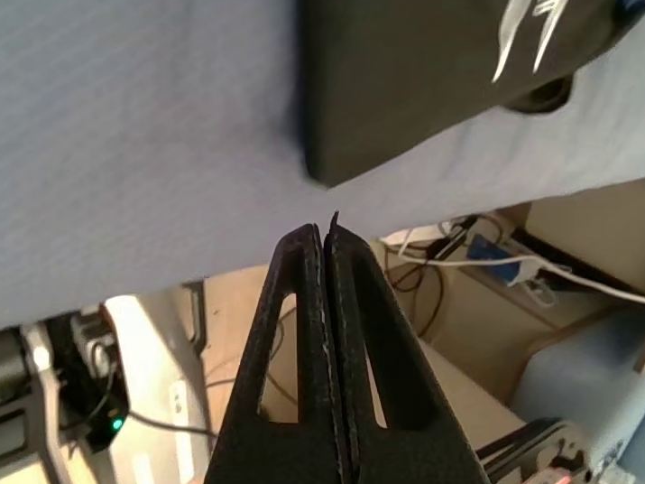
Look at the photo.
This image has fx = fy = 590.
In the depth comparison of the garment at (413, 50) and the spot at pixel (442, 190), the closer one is the garment at (413, 50).
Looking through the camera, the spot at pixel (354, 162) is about 30.9 centimeters away.
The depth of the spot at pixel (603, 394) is 122.8 centimeters.
